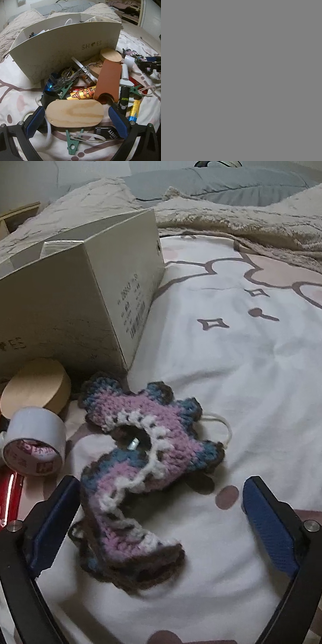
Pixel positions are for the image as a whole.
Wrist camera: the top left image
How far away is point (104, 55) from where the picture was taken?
0.622 feet

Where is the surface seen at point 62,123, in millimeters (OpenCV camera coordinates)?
(-26, 64, 99)

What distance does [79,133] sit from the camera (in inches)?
3.99

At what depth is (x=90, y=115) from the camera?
104 millimetres

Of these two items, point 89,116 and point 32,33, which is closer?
point 89,116

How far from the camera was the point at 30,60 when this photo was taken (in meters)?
0.128

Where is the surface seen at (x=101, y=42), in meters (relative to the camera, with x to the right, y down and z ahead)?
(0.061, -0.107, 0.191)

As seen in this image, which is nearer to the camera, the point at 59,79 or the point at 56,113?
the point at 56,113

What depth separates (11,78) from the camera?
0.175 meters

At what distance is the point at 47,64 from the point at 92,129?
6.36 inches

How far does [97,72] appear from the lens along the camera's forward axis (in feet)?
0.576

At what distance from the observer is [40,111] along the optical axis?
0.087m

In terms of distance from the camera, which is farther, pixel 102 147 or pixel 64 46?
pixel 64 46

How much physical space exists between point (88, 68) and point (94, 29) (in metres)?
0.099

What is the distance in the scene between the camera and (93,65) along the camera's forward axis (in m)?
0.190

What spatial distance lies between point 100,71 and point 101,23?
0.120m

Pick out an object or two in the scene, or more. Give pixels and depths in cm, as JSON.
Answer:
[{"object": "cream shoe box", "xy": [64, 49], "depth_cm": 15.4}, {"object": "brown leather case", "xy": [108, 81], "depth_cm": 13.6}]
